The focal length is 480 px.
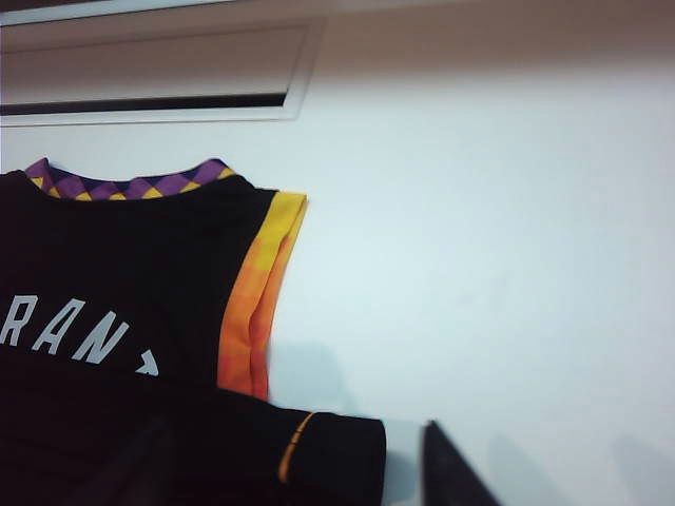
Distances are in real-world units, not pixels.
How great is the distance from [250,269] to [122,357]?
0.092 m

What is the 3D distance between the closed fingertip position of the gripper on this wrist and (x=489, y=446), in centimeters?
16.0

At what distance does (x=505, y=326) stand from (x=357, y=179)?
13.5 centimetres

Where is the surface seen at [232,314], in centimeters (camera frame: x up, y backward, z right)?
(-3.8, -28.7, -6.6)

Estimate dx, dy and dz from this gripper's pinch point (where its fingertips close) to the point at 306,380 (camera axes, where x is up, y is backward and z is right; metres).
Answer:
(-0.032, -0.164, -0.011)

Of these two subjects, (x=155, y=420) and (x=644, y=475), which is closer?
(x=644, y=475)

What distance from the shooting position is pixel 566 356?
23.7 cm

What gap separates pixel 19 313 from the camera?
12.78 inches

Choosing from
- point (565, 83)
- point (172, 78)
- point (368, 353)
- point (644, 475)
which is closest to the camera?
point (644, 475)

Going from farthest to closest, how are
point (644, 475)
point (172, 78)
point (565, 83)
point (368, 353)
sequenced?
1. point (172, 78)
2. point (565, 83)
3. point (368, 353)
4. point (644, 475)

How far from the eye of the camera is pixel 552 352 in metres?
0.240

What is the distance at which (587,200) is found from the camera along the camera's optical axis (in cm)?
27.7

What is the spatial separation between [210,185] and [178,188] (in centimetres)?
2.5

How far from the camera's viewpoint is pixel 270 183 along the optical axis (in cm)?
33.6

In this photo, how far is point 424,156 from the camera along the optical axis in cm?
31.8

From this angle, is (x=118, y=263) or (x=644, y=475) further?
(x=118, y=263)

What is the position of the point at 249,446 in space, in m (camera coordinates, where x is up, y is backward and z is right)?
(-0.096, -0.238, -0.046)

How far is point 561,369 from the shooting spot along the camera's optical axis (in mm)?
235

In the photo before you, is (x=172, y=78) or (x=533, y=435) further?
(x=172, y=78)

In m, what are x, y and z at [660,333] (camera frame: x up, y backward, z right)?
(-0.040, -0.233, 0.153)

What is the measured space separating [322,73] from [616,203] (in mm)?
234

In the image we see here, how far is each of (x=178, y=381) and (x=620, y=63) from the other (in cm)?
34.6

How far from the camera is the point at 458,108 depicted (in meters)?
0.334

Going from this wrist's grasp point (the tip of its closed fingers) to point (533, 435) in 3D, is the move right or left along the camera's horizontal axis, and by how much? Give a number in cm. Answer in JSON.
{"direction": "right", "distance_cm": 9.7}

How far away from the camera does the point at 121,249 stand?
333 millimetres

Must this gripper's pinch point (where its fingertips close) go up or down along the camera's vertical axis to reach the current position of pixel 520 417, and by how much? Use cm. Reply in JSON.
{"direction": "down", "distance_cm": 4.2}

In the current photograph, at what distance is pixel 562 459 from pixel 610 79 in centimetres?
24.2
